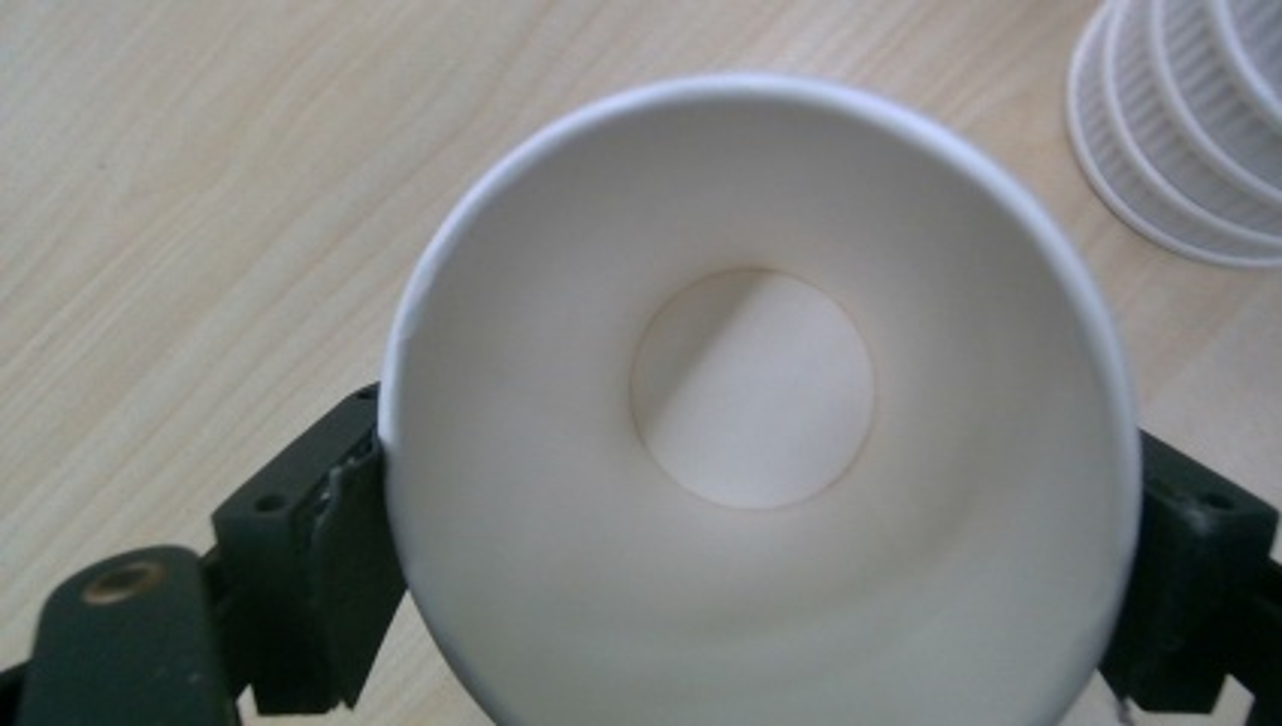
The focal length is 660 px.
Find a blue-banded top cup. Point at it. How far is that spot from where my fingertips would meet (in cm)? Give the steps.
Where the fingertips would meet: at (697, 407), depth ~ 11.4 cm
Blue-banded top cup: at (760, 418), depth ~ 13.8 cm
Ahead = object depth - fingertip depth = 13.8 - 11.4 = 2.4 cm
Right of the fingertips ~ 1.5 cm
Down from the fingertips ~ 0.4 cm
Distance = sqrt(ahead**2 + right**2 + down**2) = sqrt(2.4**2 + 1.5**2 + 0.4**2) = 2.9 cm
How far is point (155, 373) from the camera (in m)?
0.18
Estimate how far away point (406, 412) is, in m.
0.07
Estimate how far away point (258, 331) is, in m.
0.18
